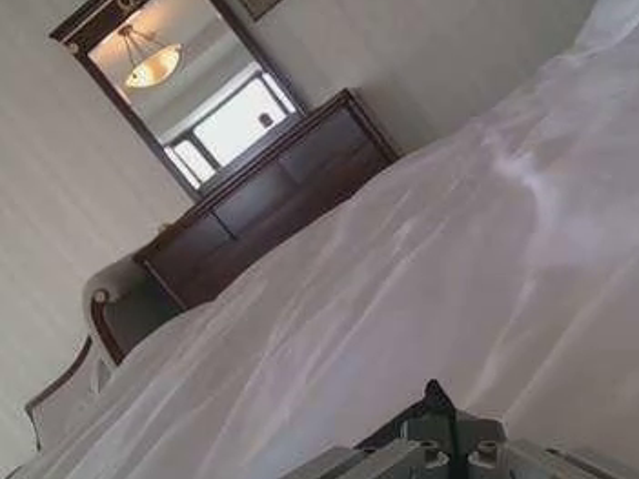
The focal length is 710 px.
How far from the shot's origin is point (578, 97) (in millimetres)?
647

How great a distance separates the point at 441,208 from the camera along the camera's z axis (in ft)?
2.265

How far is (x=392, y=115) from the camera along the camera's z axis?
3347 mm

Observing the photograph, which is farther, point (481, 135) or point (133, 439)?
point (481, 135)

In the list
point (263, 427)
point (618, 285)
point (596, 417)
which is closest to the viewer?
point (596, 417)

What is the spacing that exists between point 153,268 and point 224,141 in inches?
27.79

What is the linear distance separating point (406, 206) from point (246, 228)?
2193mm

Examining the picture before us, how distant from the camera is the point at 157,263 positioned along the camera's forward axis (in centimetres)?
311.6

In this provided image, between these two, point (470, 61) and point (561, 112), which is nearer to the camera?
point (561, 112)

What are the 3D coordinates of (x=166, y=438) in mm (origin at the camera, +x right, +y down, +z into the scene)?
(-123, 162, 595)

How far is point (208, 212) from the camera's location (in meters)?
3.046

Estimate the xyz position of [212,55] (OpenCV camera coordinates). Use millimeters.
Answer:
(-477, -831, 3364)

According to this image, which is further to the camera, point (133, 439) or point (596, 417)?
point (133, 439)

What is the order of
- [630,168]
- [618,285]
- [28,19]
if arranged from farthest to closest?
[28,19] → [630,168] → [618,285]

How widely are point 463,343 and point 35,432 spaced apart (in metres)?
3.927

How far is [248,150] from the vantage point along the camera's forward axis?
3.426 m

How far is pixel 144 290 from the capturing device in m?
3.180

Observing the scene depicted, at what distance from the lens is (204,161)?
3455 mm

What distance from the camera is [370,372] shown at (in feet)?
1.326

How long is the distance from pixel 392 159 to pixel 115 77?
4.539 feet

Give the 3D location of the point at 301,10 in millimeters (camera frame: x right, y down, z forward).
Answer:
(-74, -1034, 3303)

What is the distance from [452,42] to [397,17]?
10.74 inches

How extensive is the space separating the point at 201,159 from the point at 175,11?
66.2 centimetres
